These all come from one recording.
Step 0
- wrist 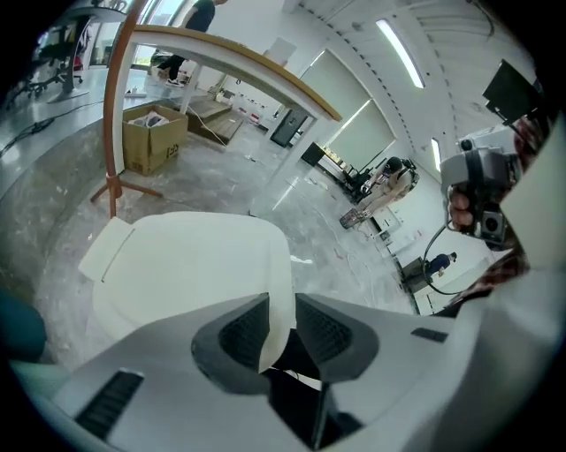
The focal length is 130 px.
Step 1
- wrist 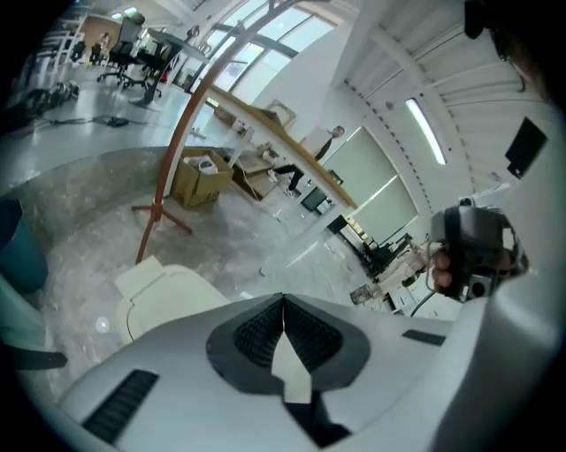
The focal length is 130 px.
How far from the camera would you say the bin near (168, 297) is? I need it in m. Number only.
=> 0.20
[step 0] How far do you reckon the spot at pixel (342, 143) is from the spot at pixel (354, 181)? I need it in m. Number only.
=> 1.17
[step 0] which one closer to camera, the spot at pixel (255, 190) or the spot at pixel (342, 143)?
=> spot at pixel (255, 190)
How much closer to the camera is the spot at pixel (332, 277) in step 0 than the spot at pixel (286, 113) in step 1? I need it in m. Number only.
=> 1.61
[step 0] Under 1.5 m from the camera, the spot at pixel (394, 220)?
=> No
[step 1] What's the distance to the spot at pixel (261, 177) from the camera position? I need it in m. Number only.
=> 2.16
